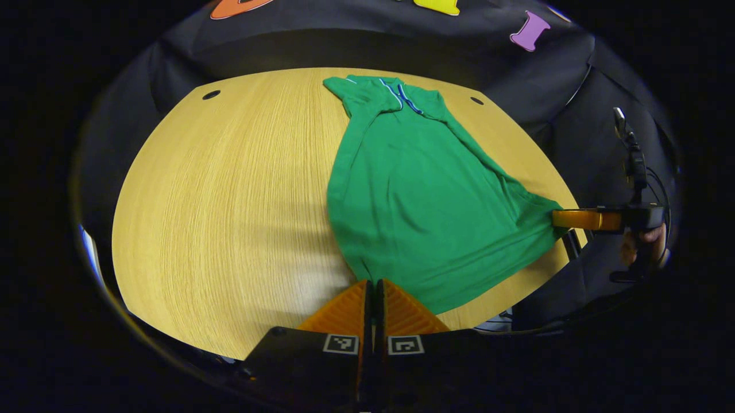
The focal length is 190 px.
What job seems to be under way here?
It looks like grippers are handling a shirt on the table, perhaps to fold or straighten it.
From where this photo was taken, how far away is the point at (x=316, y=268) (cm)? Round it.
approximately 17 cm
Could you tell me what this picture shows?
A wide-angle view from a gripper shows a green short-sleeved shirt spread on a light wooden table, with another orange-tipped gripper at the right and dark fabric behind.
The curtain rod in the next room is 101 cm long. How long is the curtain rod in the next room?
The curtain rod in the next room is 101 cm long.
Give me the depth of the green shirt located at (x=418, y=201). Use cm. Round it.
approximately 22 cm
